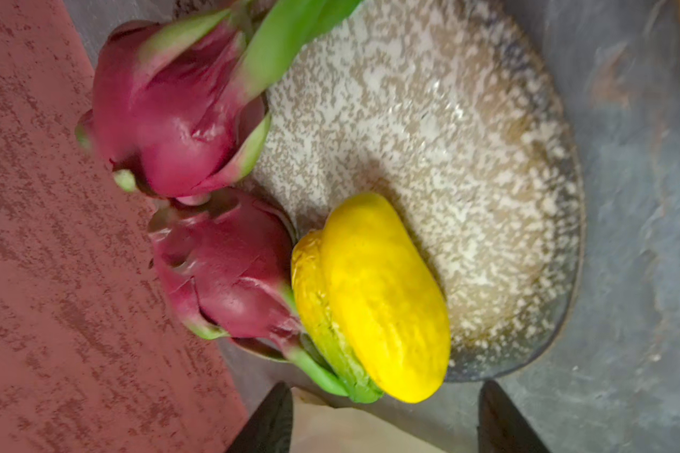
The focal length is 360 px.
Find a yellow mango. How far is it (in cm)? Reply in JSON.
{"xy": [374, 293], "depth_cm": 17.8}
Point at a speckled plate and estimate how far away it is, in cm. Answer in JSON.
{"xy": [512, 53], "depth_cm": 12.1}
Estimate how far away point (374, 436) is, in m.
0.34
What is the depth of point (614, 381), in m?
0.19
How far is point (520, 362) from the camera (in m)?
0.19
